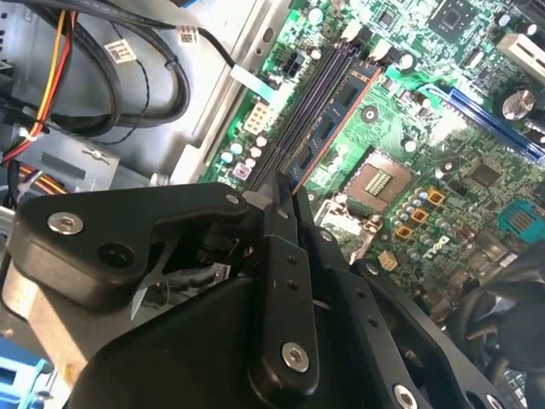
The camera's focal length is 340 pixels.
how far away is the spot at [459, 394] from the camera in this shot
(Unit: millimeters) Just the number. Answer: 75
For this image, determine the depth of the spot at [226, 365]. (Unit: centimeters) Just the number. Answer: 6.3
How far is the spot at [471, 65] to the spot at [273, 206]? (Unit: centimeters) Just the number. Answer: 17.6
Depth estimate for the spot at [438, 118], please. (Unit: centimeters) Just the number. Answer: 23.3
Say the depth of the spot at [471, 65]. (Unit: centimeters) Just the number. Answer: 21.3
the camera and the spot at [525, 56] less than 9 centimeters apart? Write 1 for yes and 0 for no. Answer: 0
